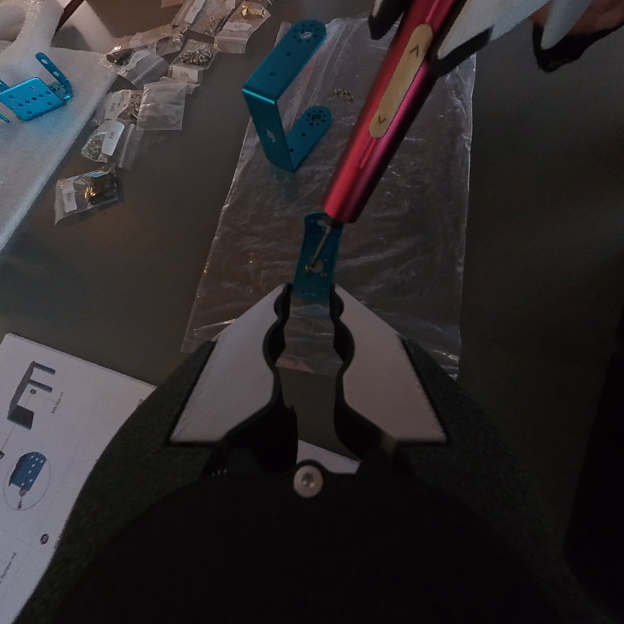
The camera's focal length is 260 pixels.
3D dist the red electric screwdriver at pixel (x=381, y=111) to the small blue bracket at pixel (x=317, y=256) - 6.9 cm
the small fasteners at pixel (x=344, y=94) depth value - 21.8 cm
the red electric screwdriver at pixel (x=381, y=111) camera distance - 9.4 cm
